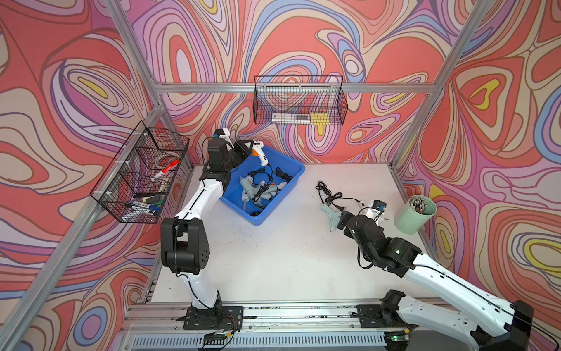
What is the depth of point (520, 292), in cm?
60.4
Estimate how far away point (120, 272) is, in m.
0.739
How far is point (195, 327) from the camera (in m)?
0.727
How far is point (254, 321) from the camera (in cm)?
75.0
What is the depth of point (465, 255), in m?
0.790
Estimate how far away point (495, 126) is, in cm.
67.1
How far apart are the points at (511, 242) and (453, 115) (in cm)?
48.6
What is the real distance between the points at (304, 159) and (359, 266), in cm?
73.6
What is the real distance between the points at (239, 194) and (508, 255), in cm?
99.8
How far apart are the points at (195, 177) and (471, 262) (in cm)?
127.6
